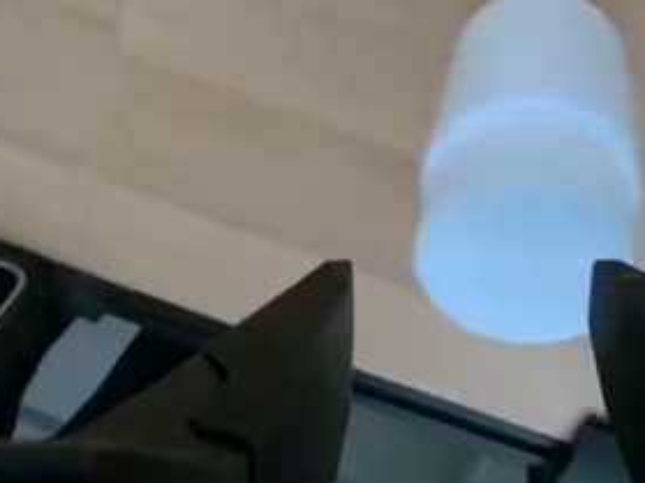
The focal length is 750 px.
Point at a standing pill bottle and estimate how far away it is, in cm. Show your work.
Location: (530, 162)
Edges: (424, 156), (641, 175)
Apparent size = sqrt((641 - 424)^2 + (175 - 156)^2) = 218 px
True size: about 3.6 cm
Depth = focal length * true size / apparent size = 750 * 3.6 / 218 = 12.4 cm
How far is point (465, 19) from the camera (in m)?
0.175
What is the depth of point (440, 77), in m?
0.184
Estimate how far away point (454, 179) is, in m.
0.121
